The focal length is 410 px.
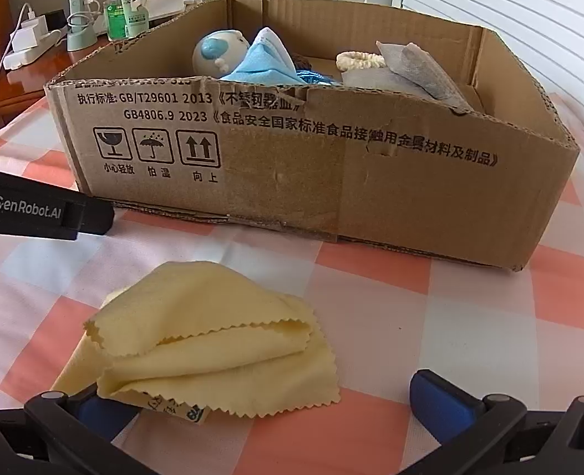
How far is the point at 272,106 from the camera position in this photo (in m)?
0.16

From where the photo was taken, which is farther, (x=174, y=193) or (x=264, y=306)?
(x=174, y=193)

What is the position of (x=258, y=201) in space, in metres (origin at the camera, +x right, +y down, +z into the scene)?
(-0.016, -0.017, 0.199)

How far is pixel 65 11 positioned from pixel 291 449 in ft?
3.33

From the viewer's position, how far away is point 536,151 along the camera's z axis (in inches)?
5.65

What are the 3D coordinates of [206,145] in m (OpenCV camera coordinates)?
(-0.039, -0.042, 0.183)

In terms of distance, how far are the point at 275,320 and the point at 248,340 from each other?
0.036 feet

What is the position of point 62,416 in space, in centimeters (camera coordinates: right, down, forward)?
(-4.9, 3.7, 7.2)

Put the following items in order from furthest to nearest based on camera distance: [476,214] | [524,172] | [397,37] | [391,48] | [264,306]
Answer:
[397,37] → [391,48] → [476,214] → [524,172] → [264,306]

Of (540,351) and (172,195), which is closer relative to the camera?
(540,351)

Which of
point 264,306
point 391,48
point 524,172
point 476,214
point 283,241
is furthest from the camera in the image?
point 391,48

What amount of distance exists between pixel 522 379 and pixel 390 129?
4.66 inches

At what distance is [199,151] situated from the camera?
18.6 centimetres

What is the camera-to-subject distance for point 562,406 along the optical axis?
13.7 centimetres

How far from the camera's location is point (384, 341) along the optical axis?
0.17 metres

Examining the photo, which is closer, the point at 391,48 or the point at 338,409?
the point at 338,409

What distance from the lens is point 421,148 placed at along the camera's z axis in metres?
0.16

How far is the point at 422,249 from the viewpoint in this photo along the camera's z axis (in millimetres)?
195

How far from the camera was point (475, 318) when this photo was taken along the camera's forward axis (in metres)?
0.17

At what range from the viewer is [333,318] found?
17.5 cm

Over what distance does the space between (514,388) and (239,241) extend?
5.76 inches

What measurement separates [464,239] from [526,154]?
5.4 cm

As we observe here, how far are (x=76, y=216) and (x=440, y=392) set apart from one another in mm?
144
